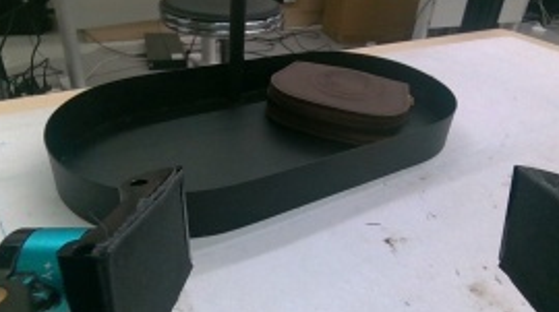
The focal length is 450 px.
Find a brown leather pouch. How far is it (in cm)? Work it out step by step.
Location: (344, 104)
Opposite edges: (268, 88), (407, 118)
Apparent size = √((407 − 268)² + (118 − 88)²) = 142 px
Physical size ≈ 10.7 cm
Depth = focal length × physical size ÷ apparent size = 450 × 10.7 ÷ 142 = 33.9 cm
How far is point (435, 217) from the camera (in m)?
0.272
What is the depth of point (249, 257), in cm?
23.0
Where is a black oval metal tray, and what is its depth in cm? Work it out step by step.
Location: (162, 120)
Opposite edges: (51, 172), (451, 115)
Apparent size = √((451 − 51)² + (172 − 115)²) = 404 px
Physical size ≈ 28.2 cm
Depth = focal length × physical size ÷ apparent size = 450 × 28.2 ÷ 404 = 31.4 cm
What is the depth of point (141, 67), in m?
2.094
